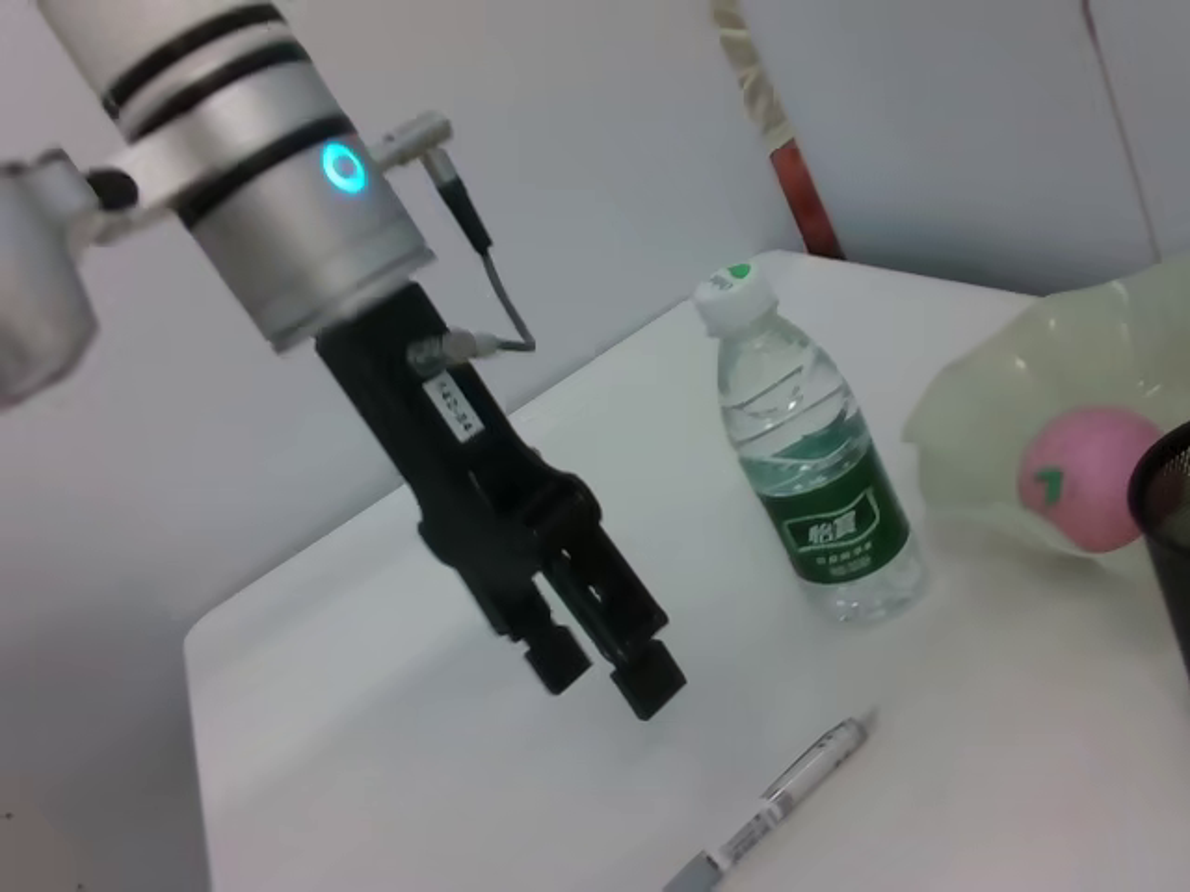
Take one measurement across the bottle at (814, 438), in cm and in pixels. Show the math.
Real span ≈ 5.8 cm
Opposite edges: (743, 471), (862, 417)
Apparent span = √((862 - 743)² + (471 - 417)²) = 131 px
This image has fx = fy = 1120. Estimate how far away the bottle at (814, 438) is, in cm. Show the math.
Depth = focal length · real span / apparent span = 1120 · 5.8 / 131 = 49.6 cm
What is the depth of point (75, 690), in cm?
89.8
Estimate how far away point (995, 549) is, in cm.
53.9
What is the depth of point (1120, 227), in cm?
65.8
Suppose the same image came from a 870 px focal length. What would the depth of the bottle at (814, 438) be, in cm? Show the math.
Depth = focal length · real span / apparent span = 870 · 5.8 / 131 = 38.5 cm
